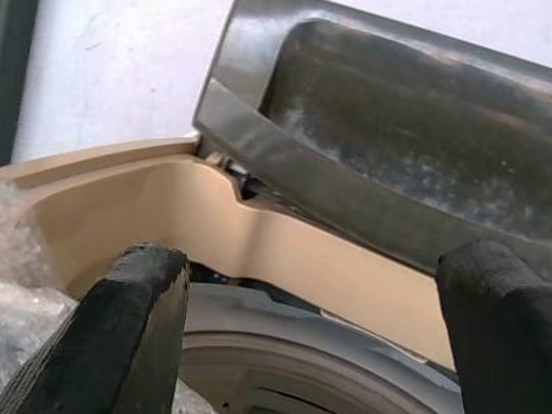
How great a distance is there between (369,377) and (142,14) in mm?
511

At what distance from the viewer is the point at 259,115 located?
0.458 metres

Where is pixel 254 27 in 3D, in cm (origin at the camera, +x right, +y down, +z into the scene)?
(-2.0, -16.1, 47.8)

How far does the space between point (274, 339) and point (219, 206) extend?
0.135m

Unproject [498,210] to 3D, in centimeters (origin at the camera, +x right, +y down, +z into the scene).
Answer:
(18.4, 0.3, 43.4)

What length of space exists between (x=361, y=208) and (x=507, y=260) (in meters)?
0.325

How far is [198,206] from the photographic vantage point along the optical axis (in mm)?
470

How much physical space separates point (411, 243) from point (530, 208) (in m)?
0.109

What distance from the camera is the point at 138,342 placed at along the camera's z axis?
6.6cm

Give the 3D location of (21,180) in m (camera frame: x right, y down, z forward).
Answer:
(-0.139, -0.014, 0.286)

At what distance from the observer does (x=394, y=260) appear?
40.7 centimetres

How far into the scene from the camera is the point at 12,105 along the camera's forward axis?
0.764 m

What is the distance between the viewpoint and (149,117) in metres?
0.691

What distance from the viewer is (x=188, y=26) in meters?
0.652

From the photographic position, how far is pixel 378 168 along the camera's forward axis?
0.467m

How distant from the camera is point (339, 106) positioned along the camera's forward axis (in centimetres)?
46.5

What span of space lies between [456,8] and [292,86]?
8.67 inches

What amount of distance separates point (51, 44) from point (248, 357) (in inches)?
20.44
